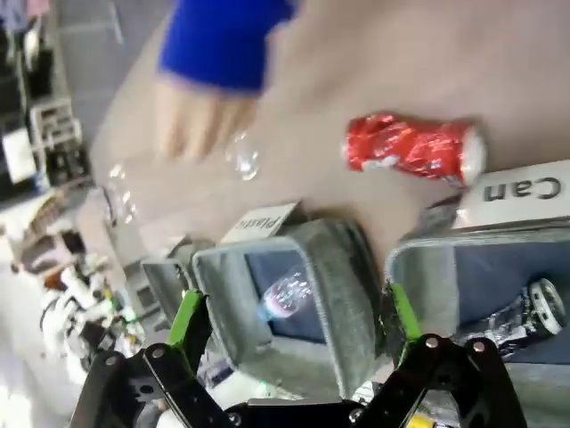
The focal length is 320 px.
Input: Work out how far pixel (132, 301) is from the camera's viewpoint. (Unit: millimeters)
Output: 2043 mm.
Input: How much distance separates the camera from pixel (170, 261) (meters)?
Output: 0.609 m.
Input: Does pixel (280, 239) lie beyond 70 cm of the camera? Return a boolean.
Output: False
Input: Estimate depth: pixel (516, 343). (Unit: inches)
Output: 9.1 in.
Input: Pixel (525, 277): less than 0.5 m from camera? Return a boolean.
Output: True
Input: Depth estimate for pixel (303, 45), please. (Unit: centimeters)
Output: 33.5 cm.
